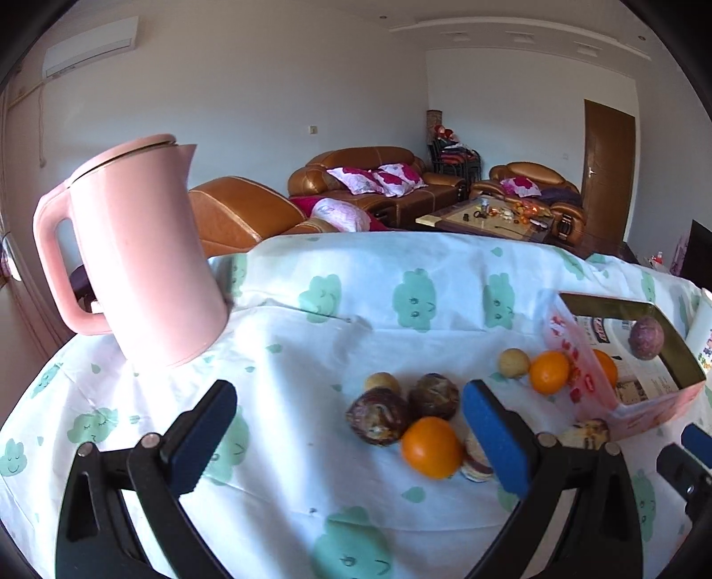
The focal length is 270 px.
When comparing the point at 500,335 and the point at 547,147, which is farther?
the point at 547,147

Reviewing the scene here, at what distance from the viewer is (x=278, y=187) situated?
2.372 metres

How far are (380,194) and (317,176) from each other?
1.992ft

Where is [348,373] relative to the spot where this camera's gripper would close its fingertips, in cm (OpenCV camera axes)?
(0.0, 2.1, 8.9)

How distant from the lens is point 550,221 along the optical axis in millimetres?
1686

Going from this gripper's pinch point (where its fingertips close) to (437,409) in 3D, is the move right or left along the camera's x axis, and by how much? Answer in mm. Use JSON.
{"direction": "right", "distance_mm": 59}

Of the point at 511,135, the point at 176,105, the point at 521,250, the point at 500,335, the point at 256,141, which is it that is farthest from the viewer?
the point at 511,135

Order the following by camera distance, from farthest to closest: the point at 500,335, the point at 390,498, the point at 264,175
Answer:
the point at 264,175, the point at 500,335, the point at 390,498

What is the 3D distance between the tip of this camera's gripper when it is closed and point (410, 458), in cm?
6.5

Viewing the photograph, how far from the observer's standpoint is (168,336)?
0.221 m

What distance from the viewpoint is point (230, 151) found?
1881 millimetres

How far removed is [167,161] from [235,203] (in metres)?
0.945

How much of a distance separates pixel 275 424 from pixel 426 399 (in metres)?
0.105

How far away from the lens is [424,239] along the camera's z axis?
0.290 meters

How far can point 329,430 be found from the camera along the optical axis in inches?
6.69

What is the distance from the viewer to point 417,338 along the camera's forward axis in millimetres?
249

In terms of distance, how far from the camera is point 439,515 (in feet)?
0.380

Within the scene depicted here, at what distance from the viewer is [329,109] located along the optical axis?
2390 mm

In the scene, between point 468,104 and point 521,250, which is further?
point 468,104

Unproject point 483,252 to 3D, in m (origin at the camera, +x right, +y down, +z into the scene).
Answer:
(0.146, -0.056, 0.265)

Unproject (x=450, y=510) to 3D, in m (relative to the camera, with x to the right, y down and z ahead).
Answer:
(0.060, 0.120, 0.117)

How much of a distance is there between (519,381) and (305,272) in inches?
9.30

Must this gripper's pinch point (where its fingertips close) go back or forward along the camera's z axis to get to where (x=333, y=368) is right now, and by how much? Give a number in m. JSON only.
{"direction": "forward", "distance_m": 0.090}

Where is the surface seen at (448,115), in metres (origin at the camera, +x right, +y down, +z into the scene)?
(1.645, -3.079, 3.436)

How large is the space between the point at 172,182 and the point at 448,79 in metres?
4.895

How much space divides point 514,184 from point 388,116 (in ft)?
6.199

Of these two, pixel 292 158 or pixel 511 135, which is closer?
pixel 292 158
